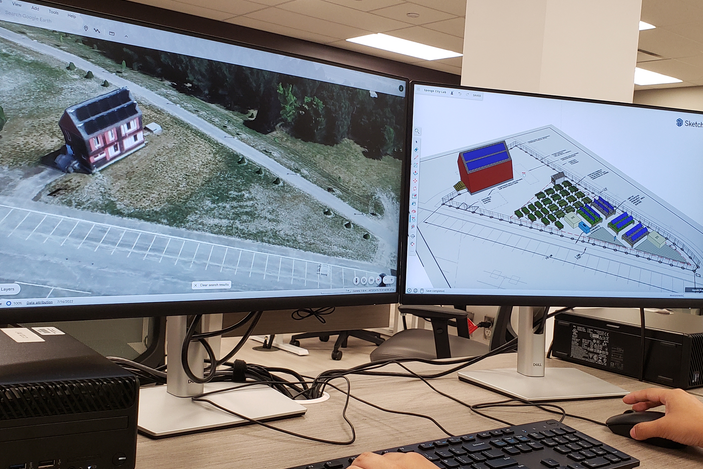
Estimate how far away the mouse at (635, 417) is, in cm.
97.0
